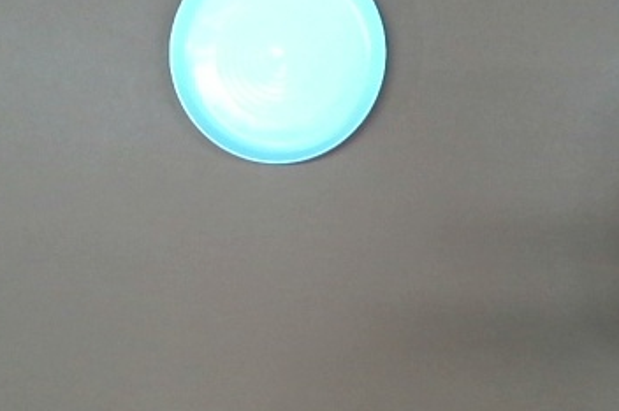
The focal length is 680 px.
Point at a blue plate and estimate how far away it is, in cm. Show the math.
Pixel: (276, 37)
Edges: (169, 52), (385, 52)
Size in the image = 385 - 169 = 216 px
Real size ~ 18.6 cm
Depth = focal length * real size / size in the image = 680 * 18.6 / 216 = 58.6 cm
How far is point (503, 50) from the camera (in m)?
0.590
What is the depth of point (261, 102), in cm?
59.9
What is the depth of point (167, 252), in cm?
62.5
